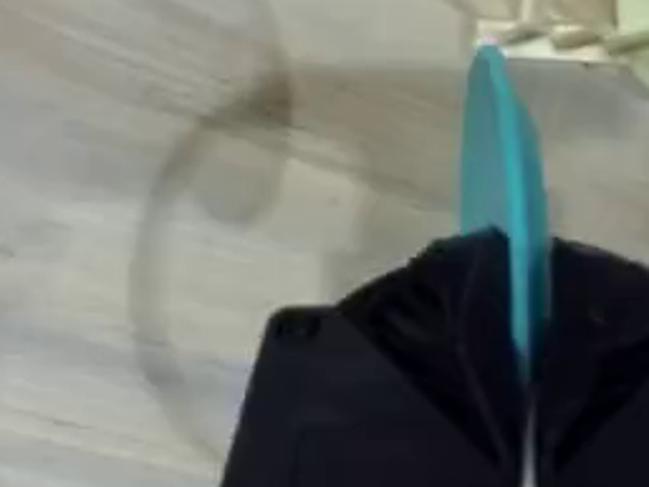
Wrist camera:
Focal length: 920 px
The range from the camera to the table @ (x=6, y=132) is 40.6 centimetres.
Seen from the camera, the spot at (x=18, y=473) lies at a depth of 42.7 centimetres.
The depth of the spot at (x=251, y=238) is 41.8 centimetres.
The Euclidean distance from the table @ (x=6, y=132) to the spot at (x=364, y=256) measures 15.4 centimetres.
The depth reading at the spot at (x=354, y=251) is 42.2 centimetres.
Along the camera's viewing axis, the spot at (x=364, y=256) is 42.3 centimetres out.
